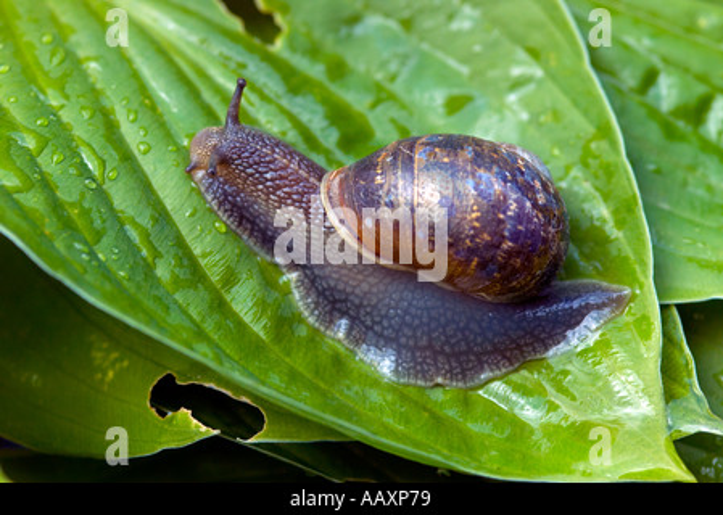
Range to the brown spiral shell at 470,205? Answer in a sentence.
Answer: It's roughly 122 mm from the lens.
Estimate the distance that separates the brown spiral shell at 470,205 and point 582,124. Tell me briefly.
Answer: Best guess: 24 mm.
Which sits further from the lens, point 522,103 or point 13,206? Answer in a sentence.
Answer: The farther one is point 522,103.
How far are point 13,206 and point 617,205 from each other? Tell me briefly.
Answer: Estimated: 77 mm.
Give me the range from the camera to point 582,124. Tell me briefly.
Answer: 135 mm.
From where this photo was taken, how far away is point 617,205? Tell me briefly.
Answer: Looks like 130 mm.
